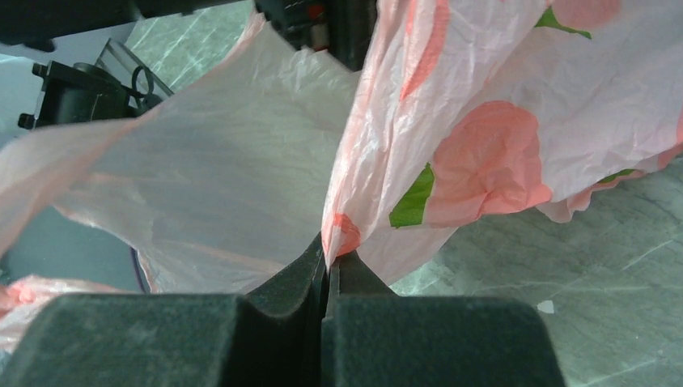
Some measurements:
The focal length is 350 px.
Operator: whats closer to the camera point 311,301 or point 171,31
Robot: Point 311,301
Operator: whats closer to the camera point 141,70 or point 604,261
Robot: Point 604,261
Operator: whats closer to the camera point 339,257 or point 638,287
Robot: Point 339,257
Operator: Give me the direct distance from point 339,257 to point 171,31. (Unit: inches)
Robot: Approx. 21.3in
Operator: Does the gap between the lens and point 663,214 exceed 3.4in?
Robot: Yes
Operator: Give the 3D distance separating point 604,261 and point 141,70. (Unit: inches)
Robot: Approx. 23.4in
